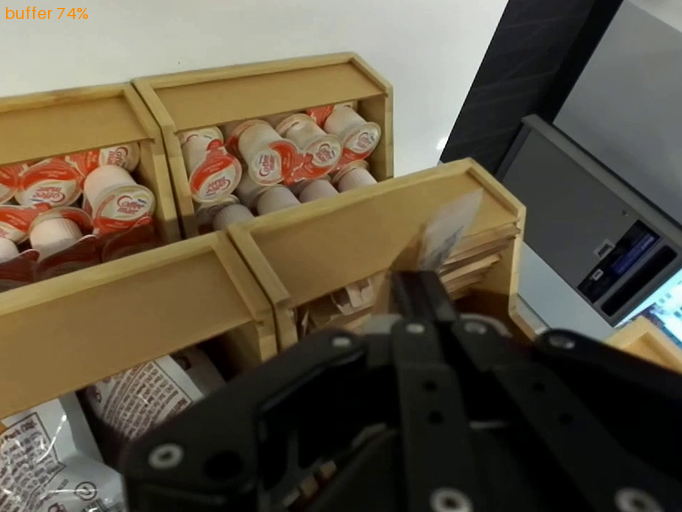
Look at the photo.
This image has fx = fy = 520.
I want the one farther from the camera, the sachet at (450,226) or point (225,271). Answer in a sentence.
Point (225,271) is farther.

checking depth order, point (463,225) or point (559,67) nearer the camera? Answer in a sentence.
The nearer one is point (463,225).

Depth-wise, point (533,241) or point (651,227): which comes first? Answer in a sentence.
Point (651,227) is in front.

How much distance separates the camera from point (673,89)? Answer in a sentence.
I'd estimate 1.99 m.

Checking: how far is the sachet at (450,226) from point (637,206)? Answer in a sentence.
It comes to 2.30 m.

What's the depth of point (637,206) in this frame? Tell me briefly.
Approximately 2.15 m.

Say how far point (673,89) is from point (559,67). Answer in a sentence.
The distance is about 0.44 m.

